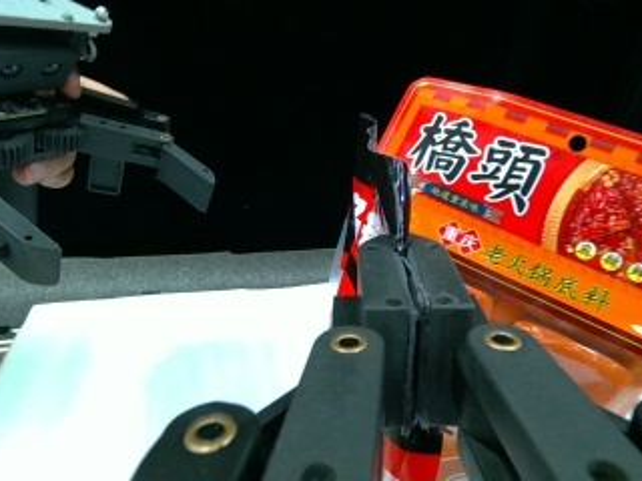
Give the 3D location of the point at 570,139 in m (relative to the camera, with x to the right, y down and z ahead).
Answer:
(0.115, -0.047, 0.190)

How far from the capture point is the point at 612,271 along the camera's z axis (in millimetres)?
185

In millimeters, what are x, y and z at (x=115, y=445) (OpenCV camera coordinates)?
(-136, 138, 303)

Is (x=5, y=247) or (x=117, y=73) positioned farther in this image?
(x=117, y=73)

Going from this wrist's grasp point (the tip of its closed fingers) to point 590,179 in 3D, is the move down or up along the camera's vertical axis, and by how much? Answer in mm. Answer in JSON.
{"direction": "up", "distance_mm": 34}

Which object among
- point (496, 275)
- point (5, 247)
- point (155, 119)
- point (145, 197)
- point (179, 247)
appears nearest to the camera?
point (5, 247)

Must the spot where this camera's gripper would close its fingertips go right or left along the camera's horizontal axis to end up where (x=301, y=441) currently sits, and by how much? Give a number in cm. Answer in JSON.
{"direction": "left", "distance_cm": 2.1}

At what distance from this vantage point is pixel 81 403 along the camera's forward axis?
32.8cm

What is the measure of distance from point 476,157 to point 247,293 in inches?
11.00

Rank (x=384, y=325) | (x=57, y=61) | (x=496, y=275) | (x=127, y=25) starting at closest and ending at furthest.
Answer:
(x=384, y=325) < (x=496, y=275) < (x=57, y=61) < (x=127, y=25)

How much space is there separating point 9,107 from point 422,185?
207 mm

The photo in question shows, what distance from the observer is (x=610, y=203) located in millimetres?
184

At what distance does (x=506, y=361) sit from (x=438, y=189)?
0.16m

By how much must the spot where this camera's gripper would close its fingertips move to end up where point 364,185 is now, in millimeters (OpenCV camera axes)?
(-5, -24, 26)

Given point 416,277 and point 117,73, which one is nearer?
point 416,277

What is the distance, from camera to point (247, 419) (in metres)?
0.06

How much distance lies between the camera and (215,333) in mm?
387

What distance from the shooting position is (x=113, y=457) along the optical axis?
0.30m

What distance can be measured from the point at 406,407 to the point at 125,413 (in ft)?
0.99

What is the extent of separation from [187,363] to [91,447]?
0.274 feet

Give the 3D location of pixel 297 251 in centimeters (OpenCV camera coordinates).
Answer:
(-7.0, 3.5, 141.6)

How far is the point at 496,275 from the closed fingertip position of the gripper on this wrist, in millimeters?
116

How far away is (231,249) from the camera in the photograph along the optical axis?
4.467 feet

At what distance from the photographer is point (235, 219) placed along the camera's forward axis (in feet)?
4.27

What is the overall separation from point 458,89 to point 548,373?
190mm

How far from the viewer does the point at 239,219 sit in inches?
51.25

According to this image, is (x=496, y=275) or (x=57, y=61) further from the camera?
(x=57, y=61)
